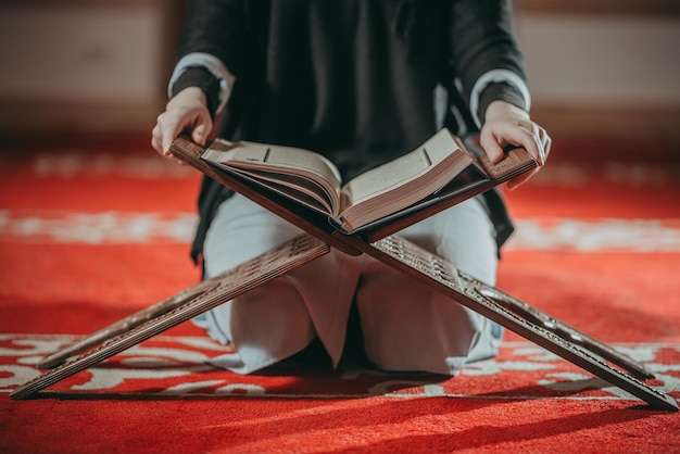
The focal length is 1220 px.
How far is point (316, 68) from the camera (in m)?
2.034
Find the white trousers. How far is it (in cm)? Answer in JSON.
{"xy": [344, 281], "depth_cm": 180.8}
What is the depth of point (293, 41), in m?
2.027
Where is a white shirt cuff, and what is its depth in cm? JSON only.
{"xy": [494, 79], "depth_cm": 183.4}
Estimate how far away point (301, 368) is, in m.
1.829
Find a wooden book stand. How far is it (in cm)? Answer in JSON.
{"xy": [310, 252], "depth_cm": 161.3}
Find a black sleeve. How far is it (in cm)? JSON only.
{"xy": [500, 96], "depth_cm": 178.5}
